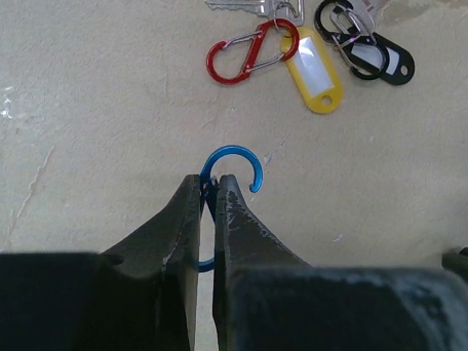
Which thirds line could the yellow tag located at (x=314, y=73) reach without crossing the centre of the frame: right or left? Answer in JSON.
=> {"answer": "right"}
Placing a thin print of this photo face up on a lightbox and looking down, which side would the yellow tag located at (x=314, y=73) appear on: right or left? Answer in JSON.
=> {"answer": "right"}
